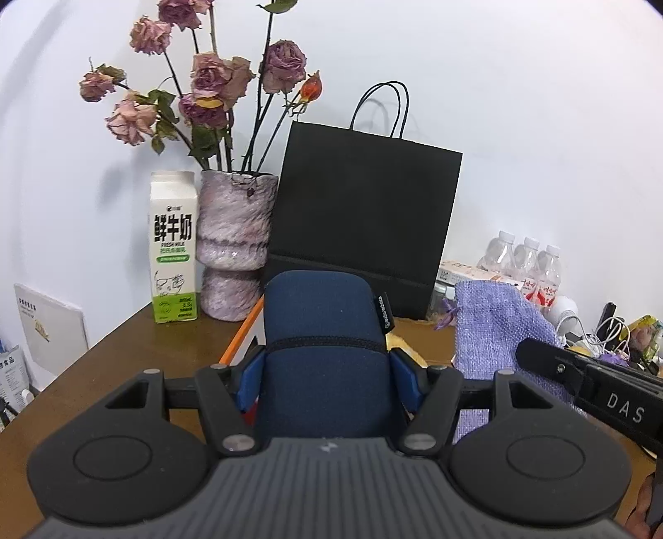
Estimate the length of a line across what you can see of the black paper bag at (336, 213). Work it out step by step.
True span ≈ 24.8 cm
Edges: (276, 201), (446, 237)
Span in the image = sqrt((446 - 276)^2 + (237 - 201)^2) = 174 px
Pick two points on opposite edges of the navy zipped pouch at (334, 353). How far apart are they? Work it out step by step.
True span ≈ 5.8 cm
Edges: (265, 356), (386, 351)
Span in the image = sqrt((386 - 265)^2 + (356 - 351)^2) = 121 px
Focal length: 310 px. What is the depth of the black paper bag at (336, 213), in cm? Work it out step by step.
Distance from the camera = focal length * true span / span in the image = 310 * 24.8 / 174 = 44.2 cm
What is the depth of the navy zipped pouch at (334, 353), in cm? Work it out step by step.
Distance from the camera = focal length * true span / span in the image = 310 * 5.8 / 121 = 14.9 cm
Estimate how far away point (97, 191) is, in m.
0.55
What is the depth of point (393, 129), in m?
0.49
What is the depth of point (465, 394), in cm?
9.3
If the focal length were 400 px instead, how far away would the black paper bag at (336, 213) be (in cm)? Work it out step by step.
Distance from the camera = focal length * true span / span in the image = 400 * 24.8 / 174 = 57.0 cm
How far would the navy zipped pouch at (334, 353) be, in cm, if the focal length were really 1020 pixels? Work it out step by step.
Distance from the camera = focal length * true span / span in the image = 1020 * 5.8 / 121 = 48.9 cm
